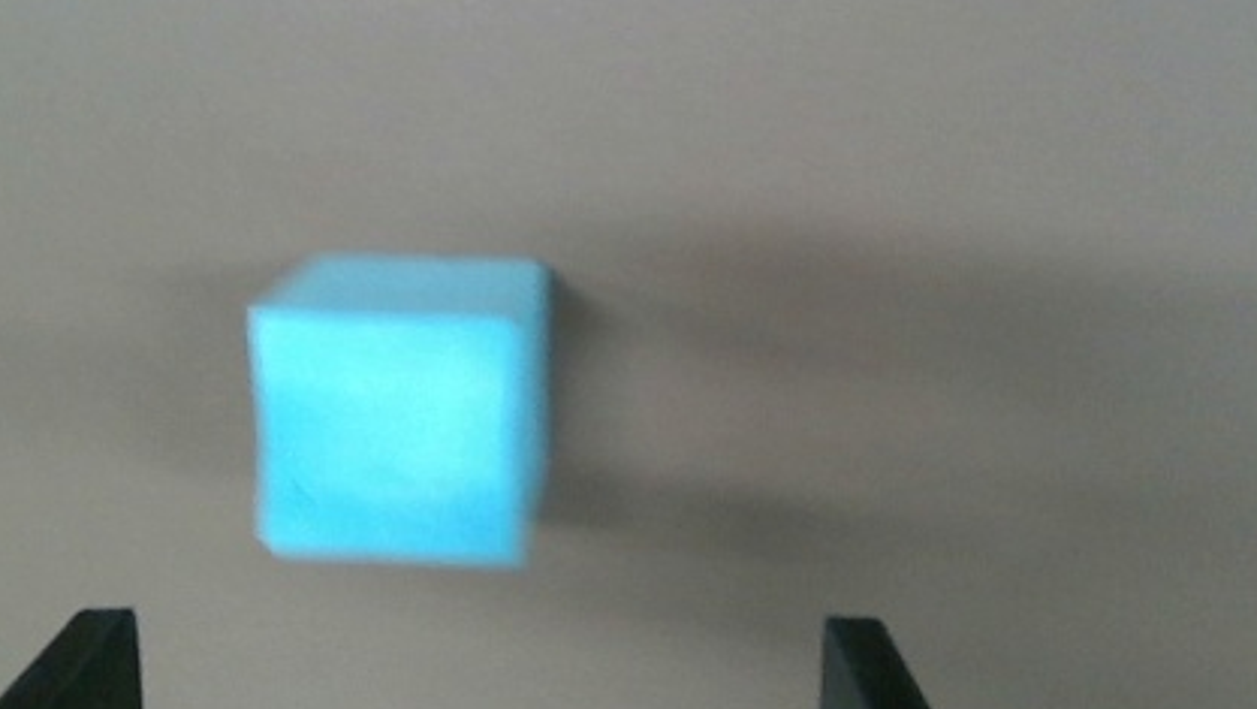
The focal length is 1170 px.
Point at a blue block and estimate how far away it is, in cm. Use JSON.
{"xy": [396, 363], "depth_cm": 26.9}
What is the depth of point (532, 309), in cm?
28.2
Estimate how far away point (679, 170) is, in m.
0.32
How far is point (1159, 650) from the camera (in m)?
0.33
